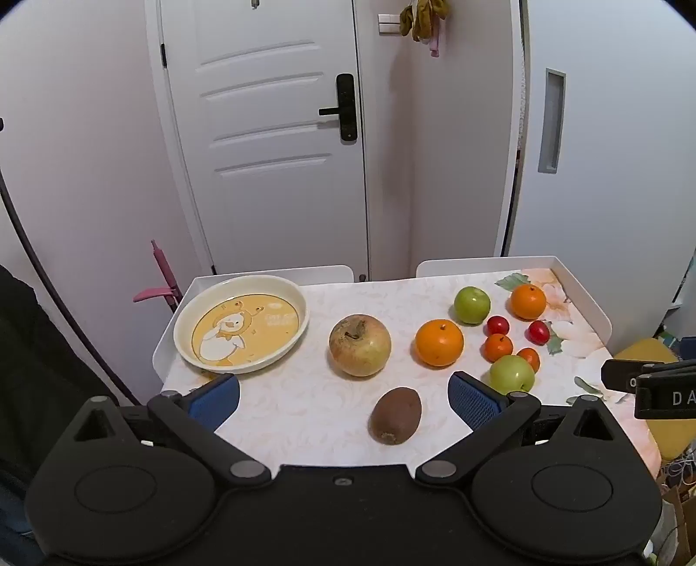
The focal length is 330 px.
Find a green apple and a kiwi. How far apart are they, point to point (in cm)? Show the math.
Green apple: at (472, 303), depth ≈ 41.9 cm
Kiwi: at (395, 419), depth ≈ 29.9 cm
Gap in the image plane ≈ 16.8 cm
Depth gap = 41.9 - 29.9 = 12.0 cm
Distance = √(gap in the image plane² + depth gap²) = √(16.8² + 12.0²) = 20.6 cm
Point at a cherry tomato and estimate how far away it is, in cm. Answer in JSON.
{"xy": [496, 325], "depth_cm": 40.8}
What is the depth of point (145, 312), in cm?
101.2
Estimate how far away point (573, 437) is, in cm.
6.3
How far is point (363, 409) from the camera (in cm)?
34.9
